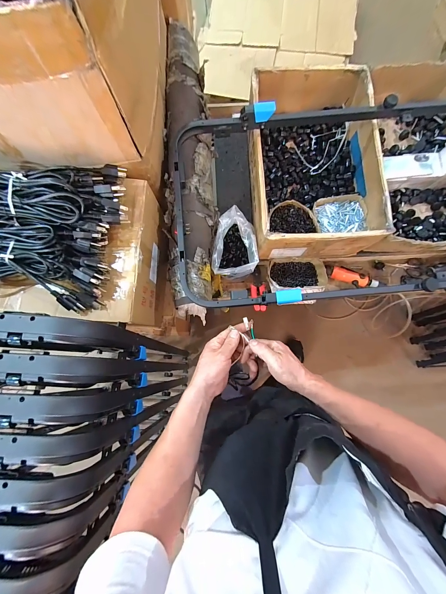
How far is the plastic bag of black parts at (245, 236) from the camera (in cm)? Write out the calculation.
Edge pixels: (236, 205), (226, 276)
Real size ≈ 21.2 cm
Size in the image = √((236 - 226)² + (276 - 205)²) = 72 px
Focal length ≈ 240 px
Distance = focal length × real size / size in the image = 240 × 21.2 / 72 = 70.7 cm
